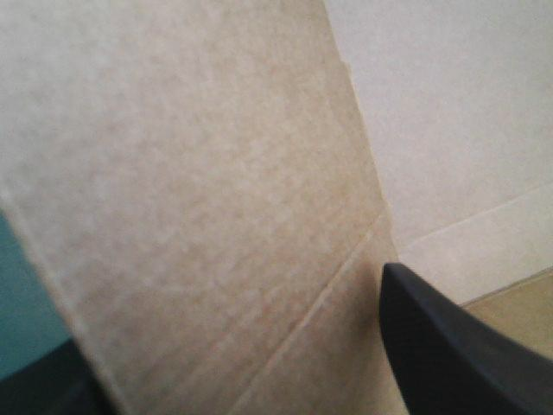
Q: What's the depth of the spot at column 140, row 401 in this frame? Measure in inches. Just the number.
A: 2.7
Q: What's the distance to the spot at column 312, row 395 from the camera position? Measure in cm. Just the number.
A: 10.0
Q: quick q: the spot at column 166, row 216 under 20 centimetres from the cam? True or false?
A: true
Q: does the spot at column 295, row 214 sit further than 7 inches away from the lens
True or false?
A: false
